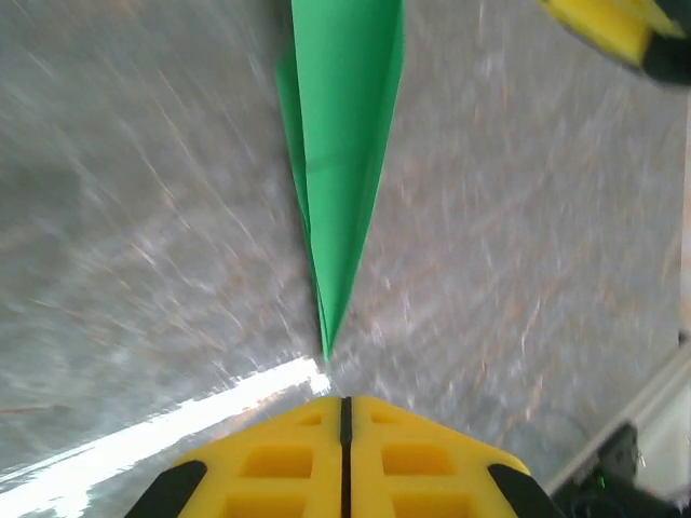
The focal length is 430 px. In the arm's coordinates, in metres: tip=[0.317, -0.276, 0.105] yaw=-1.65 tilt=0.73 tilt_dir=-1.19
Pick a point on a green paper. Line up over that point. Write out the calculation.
Green paper: pixel (341, 65)
Going straight down, the gripper lands at: (196, 321)
Offset right in the picture: about 0.073 m
Offset up in the picture: about 0.108 m
Picture right, in the arm's axes = (cos(yaw), sin(yaw)) = (cos(-1.65), sin(-1.65)) = (-0.079, -0.997)
Picture up, in the arm's axes = (-sin(yaw), cos(yaw)) = (0.997, -0.079)
Move = offset right * picture right + offset up * picture up = 0.073 * (-0.079, -0.997) + 0.108 * (0.997, -0.079) = (0.102, -0.081) m
New position = tip + move = (0.317, -0.276) + (0.102, -0.081) = (0.419, -0.357) m
Distance to move = sqrt(0.102^2 + (-0.081)^2) = 0.130 m
Lined up before the move (within 0.02 m)? 0.130 >= 0.02, so no
